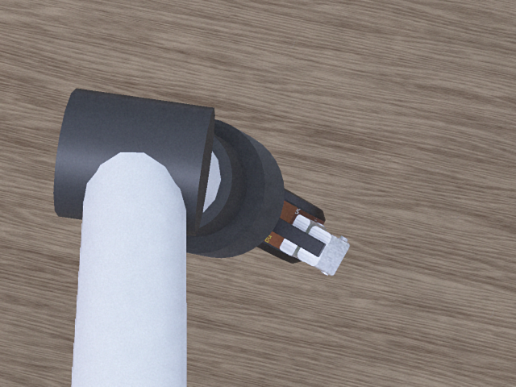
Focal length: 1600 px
Question: the camera and the surface at (172, 97) more than 4 m apart? Yes or no?
Answer: No.

Question: the camera and the surface at (219, 179) more than 0.3 m apart? Yes or no?
Answer: Yes.

Question: the camera and the surface at (336, 189) more than 3 m apart? Yes or no?
Answer: No.

Question: the camera and the surface at (160, 43) more than 4 m apart? Yes or no?
Answer: No.

Question: the camera and the surface at (119, 86) more than 1 m apart? Yes or no?
Answer: Yes.

Question: the camera and the surface at (287, 321) more than 1 m apart? Yes or no?
Answer: Yes.

